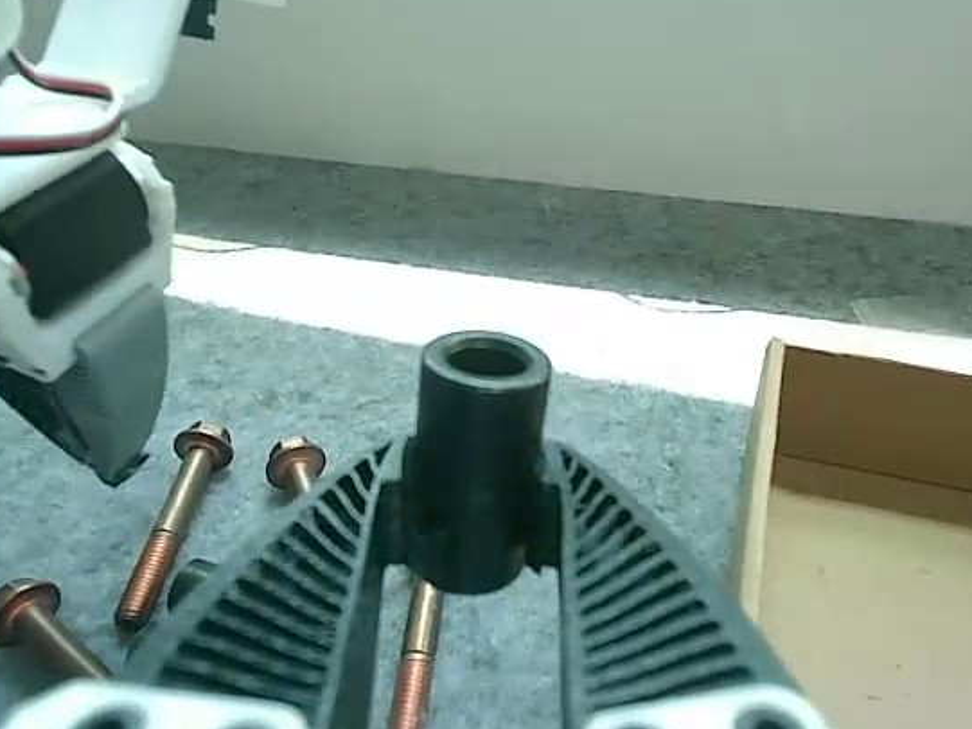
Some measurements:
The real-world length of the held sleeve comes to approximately 3.9 centimeters.
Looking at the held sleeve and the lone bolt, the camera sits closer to the held sleeve.
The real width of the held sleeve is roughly 1.9 centimeters.
